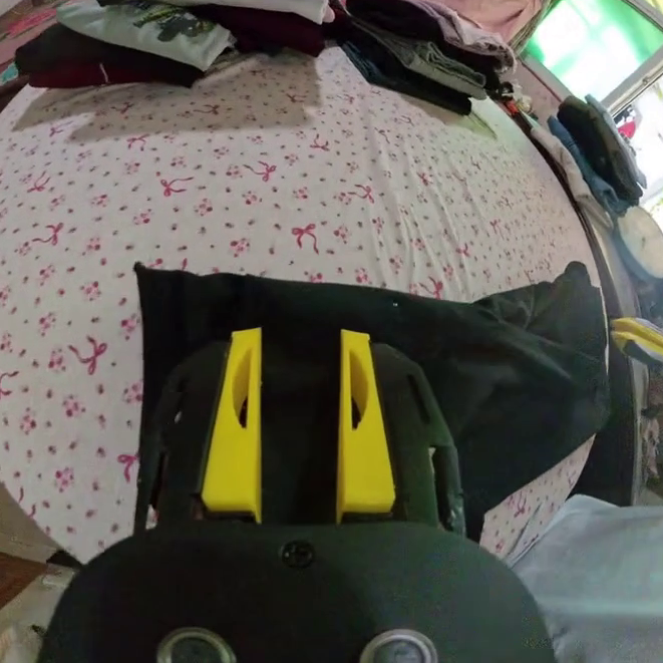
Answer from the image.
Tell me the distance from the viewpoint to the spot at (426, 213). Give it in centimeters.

Around 30.5 centimetres.

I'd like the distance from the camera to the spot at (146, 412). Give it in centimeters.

Around 15.7 centimetres.

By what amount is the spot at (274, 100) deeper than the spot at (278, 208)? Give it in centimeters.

Around 4.7 centimetres.

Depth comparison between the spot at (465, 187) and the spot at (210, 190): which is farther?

The spot at (465, 187).

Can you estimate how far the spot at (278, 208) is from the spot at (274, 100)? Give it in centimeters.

Around 18.8 centimetres.

